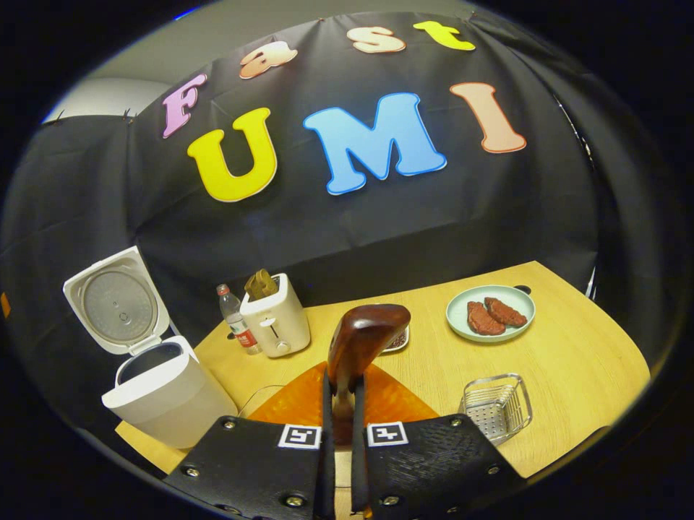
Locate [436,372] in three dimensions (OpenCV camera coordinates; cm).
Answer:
(15.7, 22.1, 34.2)

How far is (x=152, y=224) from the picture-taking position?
695mm

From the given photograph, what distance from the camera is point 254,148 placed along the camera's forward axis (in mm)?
601

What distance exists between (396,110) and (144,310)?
0.87 meters

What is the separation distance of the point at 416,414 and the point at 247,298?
541 mm

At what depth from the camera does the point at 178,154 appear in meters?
0.62

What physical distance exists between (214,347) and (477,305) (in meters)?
0.78

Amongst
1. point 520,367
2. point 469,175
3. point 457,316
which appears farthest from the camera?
point 469,175

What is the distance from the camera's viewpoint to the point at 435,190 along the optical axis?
0.57m

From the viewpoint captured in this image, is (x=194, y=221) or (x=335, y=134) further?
(x=194, y=221)

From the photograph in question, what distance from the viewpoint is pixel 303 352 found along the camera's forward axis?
516 millimetres

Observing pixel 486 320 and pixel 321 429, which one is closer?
pixel 321 429

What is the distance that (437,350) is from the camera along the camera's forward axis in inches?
15.59

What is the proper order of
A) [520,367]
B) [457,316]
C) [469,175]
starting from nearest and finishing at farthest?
[520,367]
[457,316]
[469,175]

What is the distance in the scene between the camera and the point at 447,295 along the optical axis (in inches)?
22.44

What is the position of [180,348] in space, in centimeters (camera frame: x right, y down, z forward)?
(-34.5, 20.7, 35.8)

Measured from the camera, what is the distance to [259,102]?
550mm

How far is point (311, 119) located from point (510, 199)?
636 millimetres

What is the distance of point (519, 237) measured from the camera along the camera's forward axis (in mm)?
556

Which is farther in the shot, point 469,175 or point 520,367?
point 469,175

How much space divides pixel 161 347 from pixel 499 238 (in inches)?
37.17

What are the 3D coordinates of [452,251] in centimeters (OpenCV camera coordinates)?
(29.8, -2.8, 61.3)

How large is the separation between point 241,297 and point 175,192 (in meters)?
0.53
